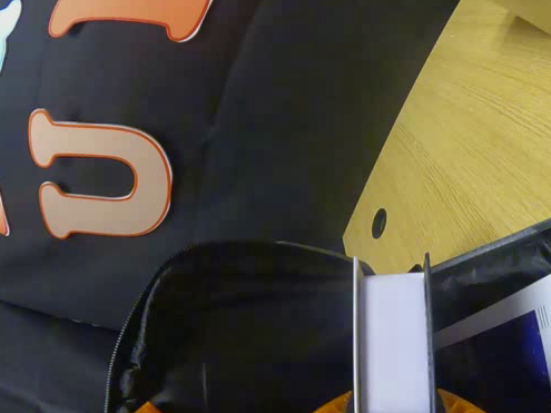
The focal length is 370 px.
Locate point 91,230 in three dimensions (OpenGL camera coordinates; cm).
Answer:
(-41.5, -4.2, -72.2)

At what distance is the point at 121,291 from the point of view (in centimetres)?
82.9

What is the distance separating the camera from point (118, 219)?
711 millimetres

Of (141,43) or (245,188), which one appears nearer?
(141,43)

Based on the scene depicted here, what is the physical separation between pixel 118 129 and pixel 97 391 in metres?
0.63

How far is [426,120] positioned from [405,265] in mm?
260

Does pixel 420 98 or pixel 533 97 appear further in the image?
pixel 420 98

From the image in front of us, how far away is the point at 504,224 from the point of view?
294 millimetres

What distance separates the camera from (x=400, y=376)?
0.12 m

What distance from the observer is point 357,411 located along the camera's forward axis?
0.358 ft

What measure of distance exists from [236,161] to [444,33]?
0.45 meters

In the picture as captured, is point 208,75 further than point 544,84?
Yes

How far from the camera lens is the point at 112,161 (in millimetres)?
632

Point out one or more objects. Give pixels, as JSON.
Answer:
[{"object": "blue-covered book", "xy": [501, 353]}]

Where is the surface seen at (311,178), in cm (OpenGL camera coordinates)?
(6.8, 6.2, -70.1)

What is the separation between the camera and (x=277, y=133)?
63.8 cm

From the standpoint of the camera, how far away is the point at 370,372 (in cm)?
12.1

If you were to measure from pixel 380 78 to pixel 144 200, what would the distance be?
511 mm
